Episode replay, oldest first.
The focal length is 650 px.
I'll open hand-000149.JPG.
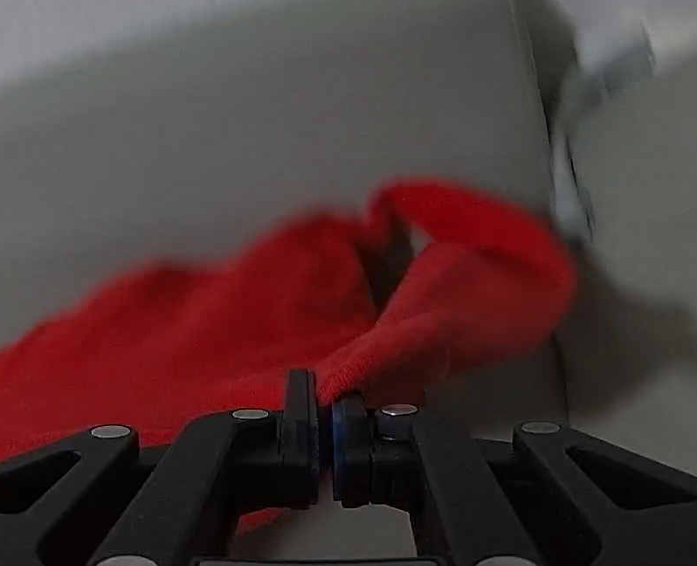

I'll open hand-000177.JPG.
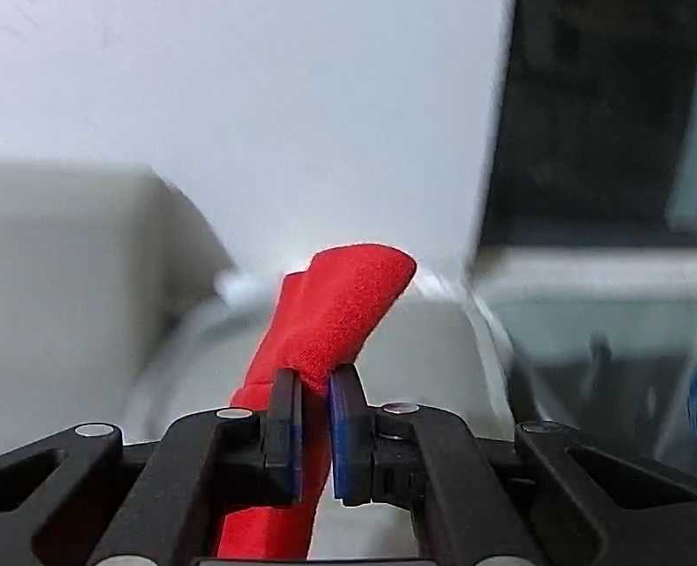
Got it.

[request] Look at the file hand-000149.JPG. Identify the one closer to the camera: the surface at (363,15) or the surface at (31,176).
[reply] Comparing the surface at (363,15) with the surface at (31,176), the nearer to the camera is the surface at (363,15).
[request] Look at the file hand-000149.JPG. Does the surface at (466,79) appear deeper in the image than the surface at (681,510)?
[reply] yes
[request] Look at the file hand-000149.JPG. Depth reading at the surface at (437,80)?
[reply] The surface at (437,80) is at a depth of 53.8 centimeters.
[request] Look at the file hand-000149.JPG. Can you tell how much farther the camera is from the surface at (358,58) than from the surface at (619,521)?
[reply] The surface at (358,58) sits deeper in the scene than the surface at (619,521), by 47.3 centimeters.
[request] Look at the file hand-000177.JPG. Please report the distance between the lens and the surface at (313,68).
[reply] From where the picture was taken, the surface at (313,68) is about 59.5 centimeters away.
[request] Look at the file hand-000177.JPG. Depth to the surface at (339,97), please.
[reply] Looking through the camera, the surface at (339,97) is about 61.3 centimeters away.
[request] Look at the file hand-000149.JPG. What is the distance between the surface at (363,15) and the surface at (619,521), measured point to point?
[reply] Measured point to point, the surface at (363,15) and the surface at (619,521) are 53.4 centimeters apart.
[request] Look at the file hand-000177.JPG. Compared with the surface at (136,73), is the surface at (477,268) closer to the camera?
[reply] no
